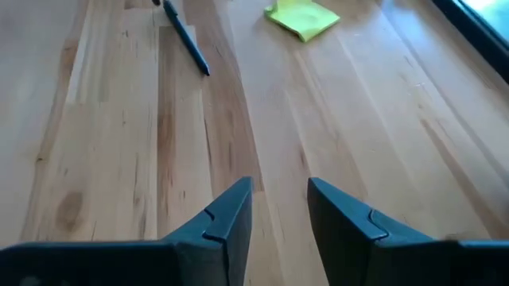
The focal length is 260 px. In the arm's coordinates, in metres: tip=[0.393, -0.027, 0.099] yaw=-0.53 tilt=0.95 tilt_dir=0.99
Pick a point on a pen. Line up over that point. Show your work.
Pen: pixel (187, 36)
Where the gripper would land: (264, 244)
Gap right in the image: about -0.091 m
Gap up in the image: about 0.230 m
Image right, in the arm's axes = (cos(yaw), sin(yaw)) = (cos(-0.53), sin(-0.53)) = (0.863, -0.506)
Image up, in the arm's axes = (-sin(yaw), cos(yaw)) = (0.506, 0.863)
Move = gap right * image right + gap up * image up = -0.091 * (0.863, -0.506) + 0.230 * (0.506, 0.863) = (0.038, 0.245) m
Target = tip + move = (0.393, -0.027) + (0.038, 0.245) = (0.431, 0.218) m
Length of the move = sqrt(0.038^2 + 0.245^2) = 0.248 m
Lined up to begin with (within 0.02 m)? 0.248 >= 0.02, so no
